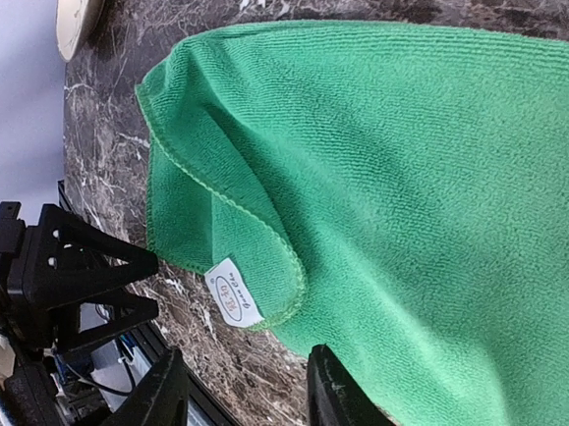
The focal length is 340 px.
Q: Suppose the plain bright green terry-cloth towel at (x=375, y=168) gets nudged to the left in the picture; would it end up more centred?
A: yes
Q: Which border of the image, left or right, is farther from the plain bright green terry-cloth towel at (x=375, y=168)?
A: left
